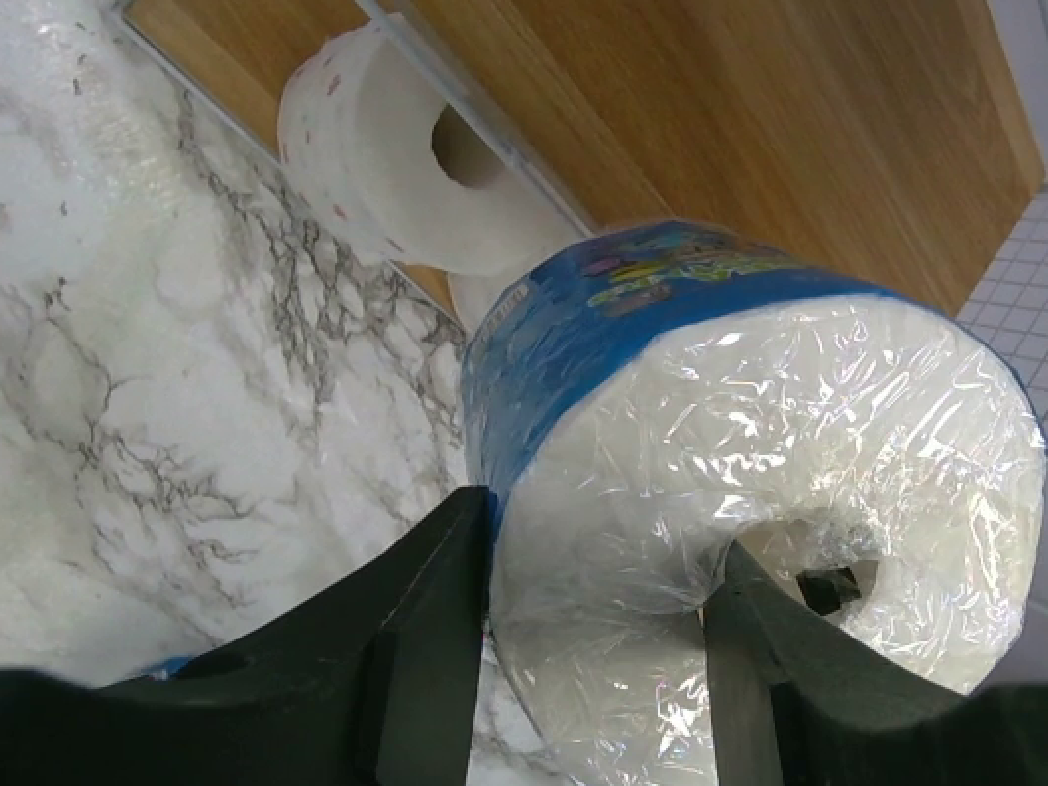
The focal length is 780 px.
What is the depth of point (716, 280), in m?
0.14
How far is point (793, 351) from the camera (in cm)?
12.5
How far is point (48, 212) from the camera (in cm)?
35.2
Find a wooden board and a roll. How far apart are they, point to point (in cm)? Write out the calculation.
Wooden board: pixel (833, 115), depth: about 27.6 cm
Roll: pixel (387, 165), depth: about 31.1 cm
Gap in the image plane: about 17.1 cm
Depth gap = 31.1 - 27.6 = 3.5 cm
Total distance = sqrt(gap in the image plane^2 + depth gap^2) = sqrt(17.1^2 + 3.5^2) = 17.5 cm
